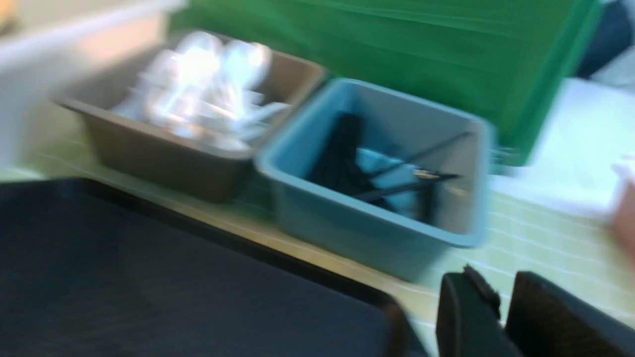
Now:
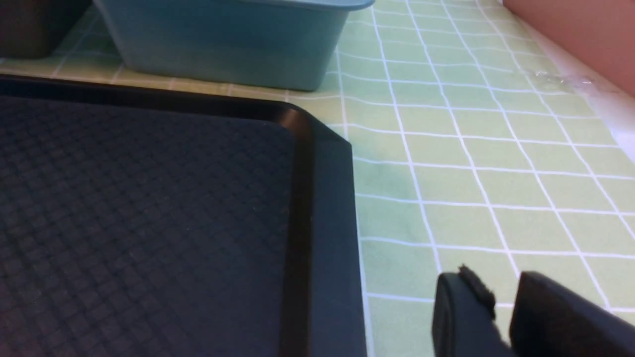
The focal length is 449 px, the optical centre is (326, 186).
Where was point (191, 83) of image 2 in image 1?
[320, 252]
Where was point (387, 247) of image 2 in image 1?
out of view
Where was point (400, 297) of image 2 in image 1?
out of view
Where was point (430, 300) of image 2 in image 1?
out of view
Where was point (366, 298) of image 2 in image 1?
out of view
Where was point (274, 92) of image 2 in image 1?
[381, 275]
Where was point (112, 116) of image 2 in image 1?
[260, 270]
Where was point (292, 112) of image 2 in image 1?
[394, 304]
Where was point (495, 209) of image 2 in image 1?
out of view
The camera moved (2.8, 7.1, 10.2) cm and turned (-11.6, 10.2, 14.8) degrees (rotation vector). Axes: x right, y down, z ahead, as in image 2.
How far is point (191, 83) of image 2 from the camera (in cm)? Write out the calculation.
Match in image 1: (320, 252)
Lens distortion: small
With the camera's turn undone = (320, 252) rotated by (11.6, -10.2, -14.8) degrees = (246, 171)
Shift in y = 171 - 83 = 88 px
Pixels from centre = 171 - 186 = -15 px
Depth = (focal length * move down - pixels from centre * move ahead) / shift = (449 * 7.1 - (-15) * 10.2) / 88 = (3187.9 - (-153)) / 88 = 3340.9 / 88 = 38.0 cm
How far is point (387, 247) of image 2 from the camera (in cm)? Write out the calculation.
Match in image 1: out of view, so can't triangulate
Depth by eye ~ 28.0 cm
